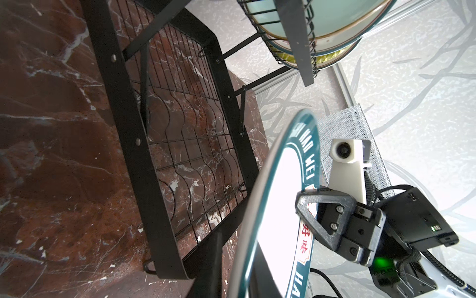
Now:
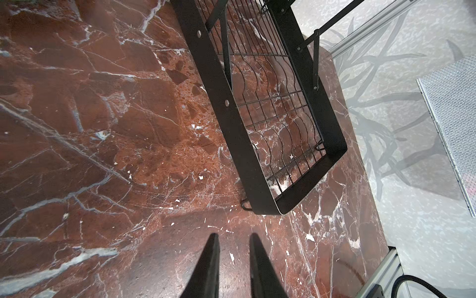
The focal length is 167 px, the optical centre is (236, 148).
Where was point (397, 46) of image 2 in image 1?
[296, 96]
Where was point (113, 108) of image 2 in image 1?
[16, 164]
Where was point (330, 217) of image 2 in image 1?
hidden
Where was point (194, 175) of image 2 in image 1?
[132, 229]
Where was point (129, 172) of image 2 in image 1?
[41, 248]
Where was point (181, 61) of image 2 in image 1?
hidden
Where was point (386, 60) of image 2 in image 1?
[290, 104]
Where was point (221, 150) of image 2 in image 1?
hidden
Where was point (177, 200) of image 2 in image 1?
[112, 266]
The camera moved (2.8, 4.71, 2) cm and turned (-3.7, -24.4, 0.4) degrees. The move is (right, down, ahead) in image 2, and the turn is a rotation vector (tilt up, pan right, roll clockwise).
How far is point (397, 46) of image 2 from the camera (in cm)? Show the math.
Match in image 1: (296, 96)
Lens distortion: small, but non-square pixels can throw off triangulation
Depth by eye: about 57.3 cm
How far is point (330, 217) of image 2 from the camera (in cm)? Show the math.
Match in image 1: hidden, so can't triangulate
Depth by eye: about 40.2 cm
